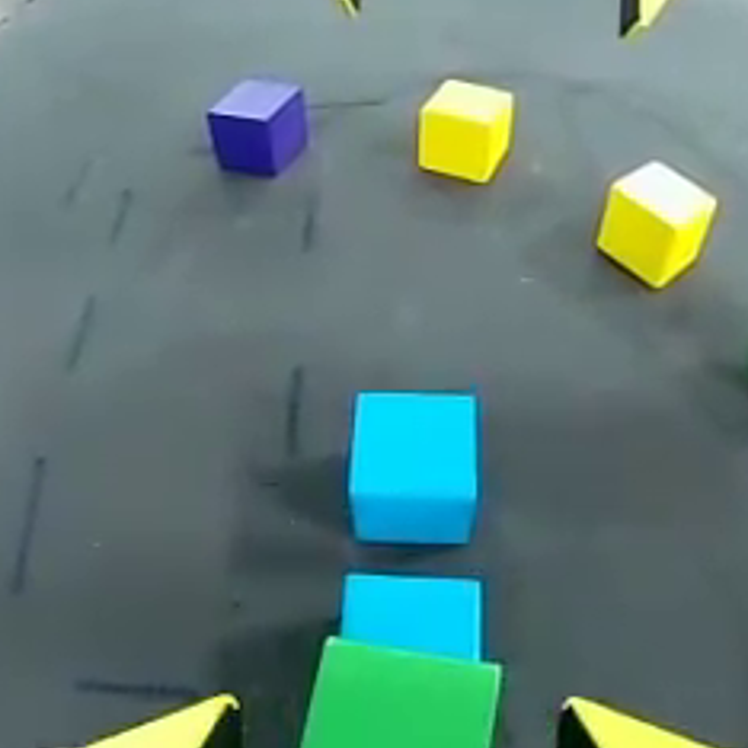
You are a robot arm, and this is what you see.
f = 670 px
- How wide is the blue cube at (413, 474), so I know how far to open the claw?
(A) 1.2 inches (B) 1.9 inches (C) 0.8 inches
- (A)
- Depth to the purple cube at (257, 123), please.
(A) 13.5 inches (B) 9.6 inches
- (B)
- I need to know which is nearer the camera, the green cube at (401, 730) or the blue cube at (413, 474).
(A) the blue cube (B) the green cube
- (B)
